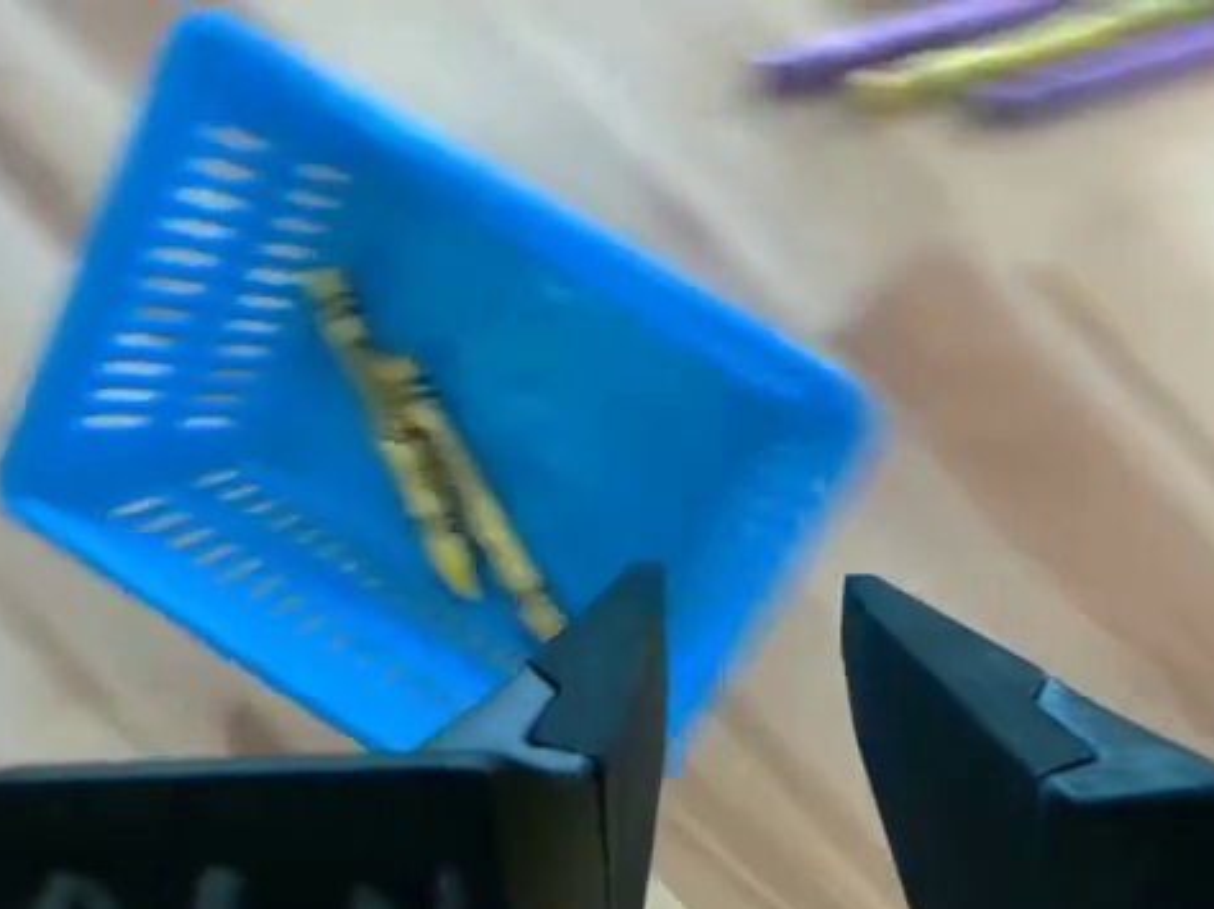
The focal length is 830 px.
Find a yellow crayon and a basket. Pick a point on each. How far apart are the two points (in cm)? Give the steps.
Yellow crayon: at (405, 446), depth ≈ 21.2 cm
Basket: at (662, 431), depth ≈ 20.7 cm
Gap in the image plane ≈ 6.6 cm
Depth gap = 21.2 − 20.7 = 0.5 cm
Total distance = √(gap in the image plane² + depth gap²) = √(6.6² + 0.5²) = 6.6 cm
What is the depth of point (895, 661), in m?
0.085
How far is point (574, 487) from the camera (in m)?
0.213
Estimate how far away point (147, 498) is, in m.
0.193
